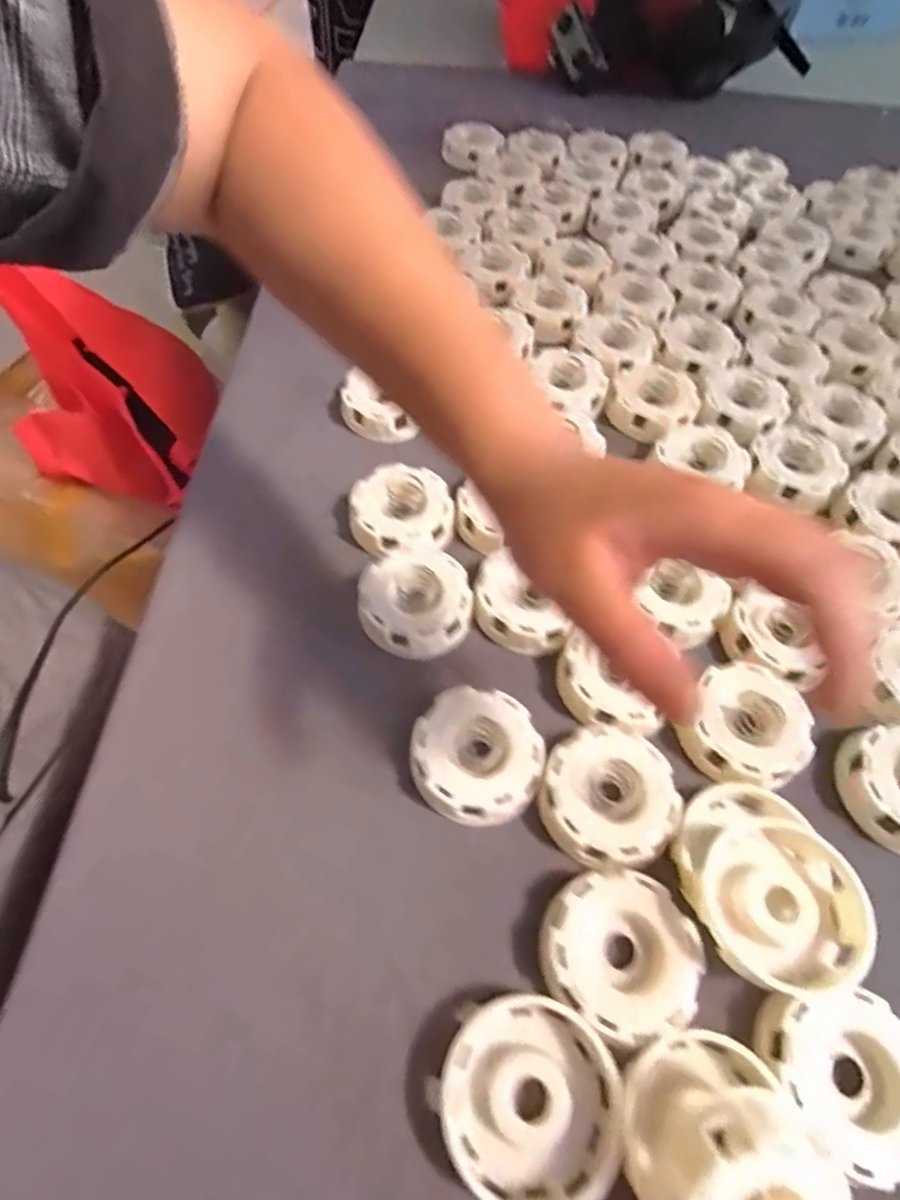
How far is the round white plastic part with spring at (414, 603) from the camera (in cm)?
36.9
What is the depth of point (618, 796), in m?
0.305
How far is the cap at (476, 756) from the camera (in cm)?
32.2
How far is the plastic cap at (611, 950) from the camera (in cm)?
27.8
